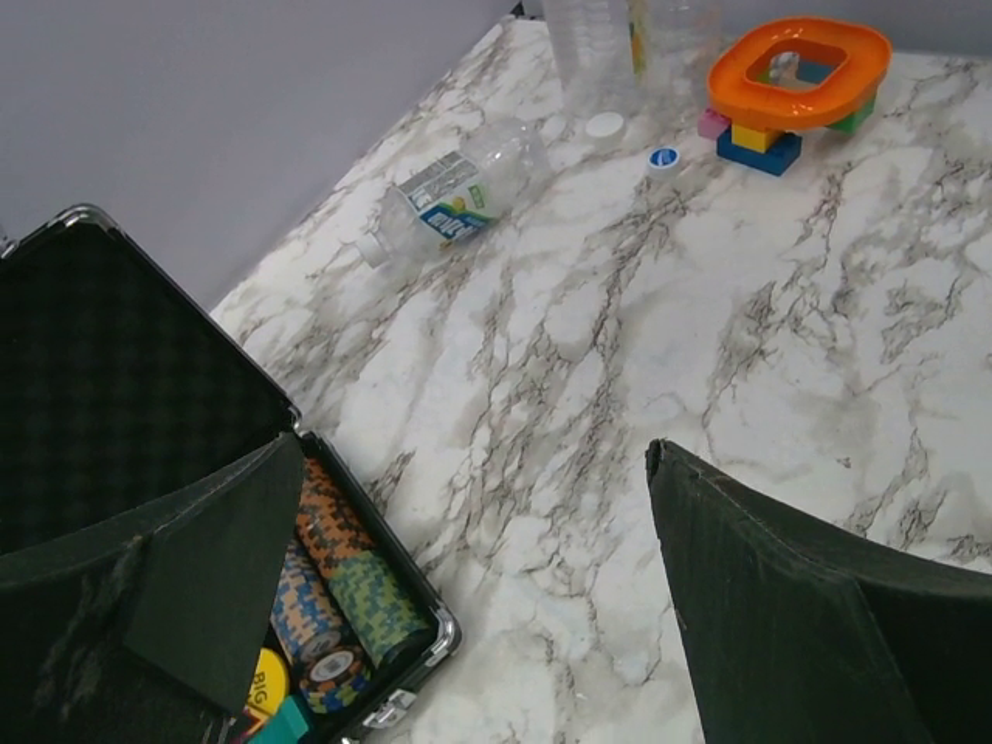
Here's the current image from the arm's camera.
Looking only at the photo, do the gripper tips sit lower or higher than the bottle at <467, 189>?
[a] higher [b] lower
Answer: [b] lower
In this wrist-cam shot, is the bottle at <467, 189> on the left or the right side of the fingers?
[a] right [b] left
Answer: [b] left
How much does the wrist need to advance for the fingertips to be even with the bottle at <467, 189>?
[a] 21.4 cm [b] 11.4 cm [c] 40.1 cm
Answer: [c] 40.1 cm
